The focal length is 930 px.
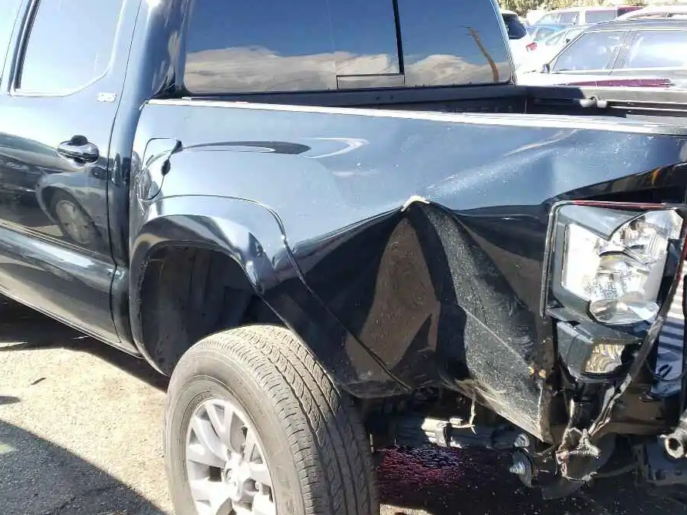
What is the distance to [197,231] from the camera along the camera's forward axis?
111 inches

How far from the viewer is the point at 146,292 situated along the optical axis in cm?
326

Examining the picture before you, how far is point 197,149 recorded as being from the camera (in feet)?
9.67

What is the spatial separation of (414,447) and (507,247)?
37.5 inches

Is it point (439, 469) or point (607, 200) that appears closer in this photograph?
point (607, 200)

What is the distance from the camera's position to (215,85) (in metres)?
3.40

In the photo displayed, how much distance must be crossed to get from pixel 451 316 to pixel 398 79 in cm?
187

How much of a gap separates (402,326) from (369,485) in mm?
526

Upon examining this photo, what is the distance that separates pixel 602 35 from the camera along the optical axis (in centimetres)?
979

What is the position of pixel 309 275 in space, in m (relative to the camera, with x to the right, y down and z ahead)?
(-0.09, 0.05, 2.46)

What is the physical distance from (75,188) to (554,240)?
2.12 metres

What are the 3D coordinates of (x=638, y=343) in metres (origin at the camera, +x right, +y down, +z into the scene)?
(0.63, 0.18, 1.93)

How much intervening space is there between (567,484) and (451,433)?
344 mm

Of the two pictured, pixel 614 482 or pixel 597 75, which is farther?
pixel 597 75

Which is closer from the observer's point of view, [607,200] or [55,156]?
[607,200]

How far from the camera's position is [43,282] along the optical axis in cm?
391

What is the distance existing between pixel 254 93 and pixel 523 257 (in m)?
1.74

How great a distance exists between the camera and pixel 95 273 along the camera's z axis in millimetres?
3528

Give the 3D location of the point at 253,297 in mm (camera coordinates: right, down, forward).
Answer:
(-300, 136, 3161)

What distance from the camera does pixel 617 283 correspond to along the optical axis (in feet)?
6.30

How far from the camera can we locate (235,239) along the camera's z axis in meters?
2.68

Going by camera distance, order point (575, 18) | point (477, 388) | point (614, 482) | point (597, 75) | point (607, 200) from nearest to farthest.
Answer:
point (607, 200)
point (477, 388)
point (614, 482)
point (597, 75)
point (575, 18)

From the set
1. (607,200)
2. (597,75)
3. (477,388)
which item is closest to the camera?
(607,200)
